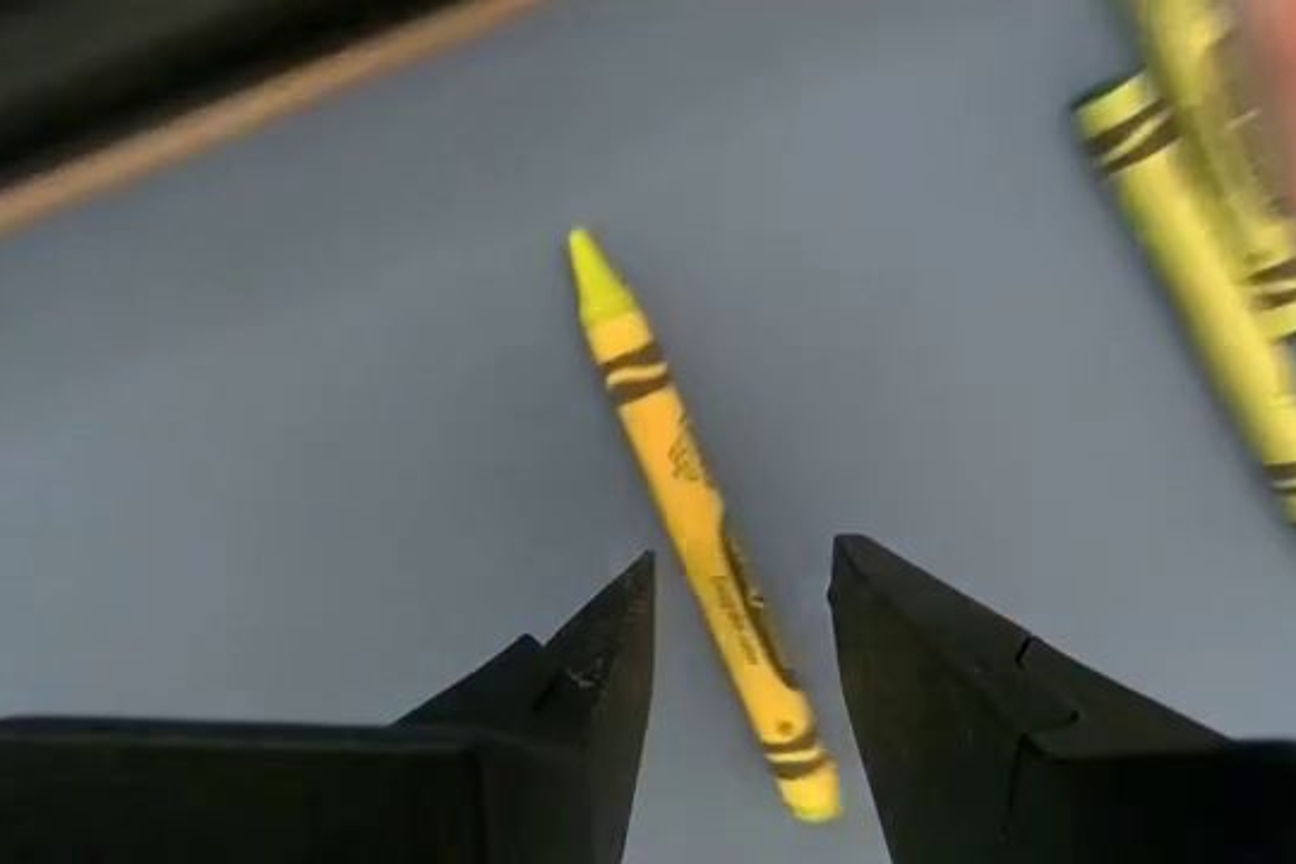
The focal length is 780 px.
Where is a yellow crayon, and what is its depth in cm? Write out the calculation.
Position in the image: (685, 490)
Endpoints: (573, 230), (825, 819)
Apparent size = √((825 − 573)² + (819 − 230)²) = 641 px
True size ≈ 9.4 cm
Depth = focal length × true size ÷ apparent size = 780 × 9.4 ÷ 641 = 11.4 cm
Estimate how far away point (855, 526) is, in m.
0.120
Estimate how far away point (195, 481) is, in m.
0.107
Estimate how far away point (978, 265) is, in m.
0.119
